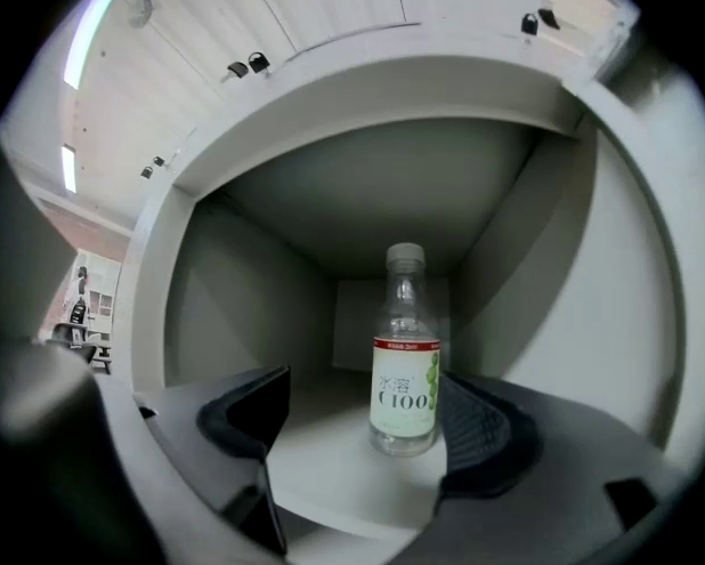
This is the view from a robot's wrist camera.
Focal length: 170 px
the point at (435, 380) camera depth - 13.0 cm
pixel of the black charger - not in the image
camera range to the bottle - 13.0 cm
